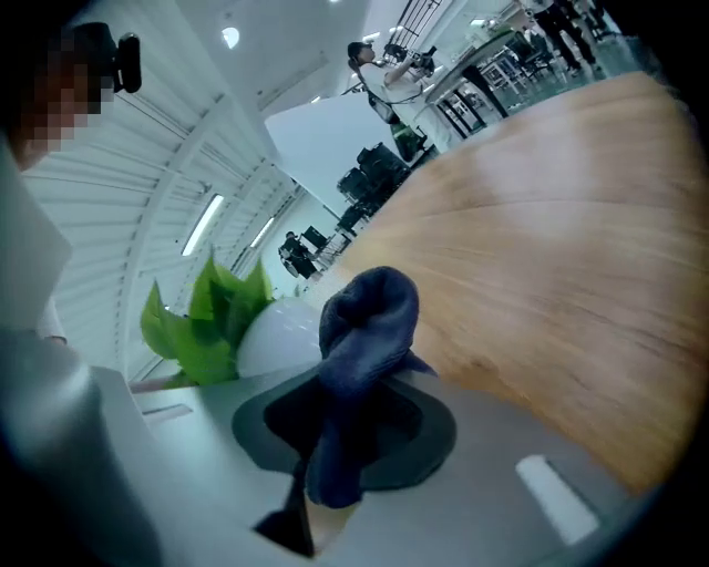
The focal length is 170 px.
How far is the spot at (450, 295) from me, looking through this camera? 160 millimeters
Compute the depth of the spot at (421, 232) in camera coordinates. 304 millimeters
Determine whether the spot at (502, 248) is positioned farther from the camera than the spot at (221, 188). No
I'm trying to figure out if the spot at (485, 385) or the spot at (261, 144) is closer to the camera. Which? The spot at (485, 385)
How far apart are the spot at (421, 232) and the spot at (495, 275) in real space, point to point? 198 millimeters
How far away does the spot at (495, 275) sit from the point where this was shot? 127 millimeters
